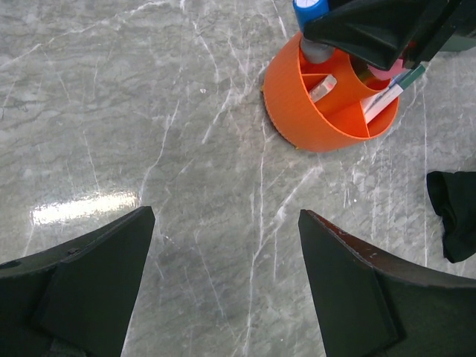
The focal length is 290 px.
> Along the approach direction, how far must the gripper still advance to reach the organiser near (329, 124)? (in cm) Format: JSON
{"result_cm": 15}
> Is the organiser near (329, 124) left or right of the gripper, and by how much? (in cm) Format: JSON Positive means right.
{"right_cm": 10}
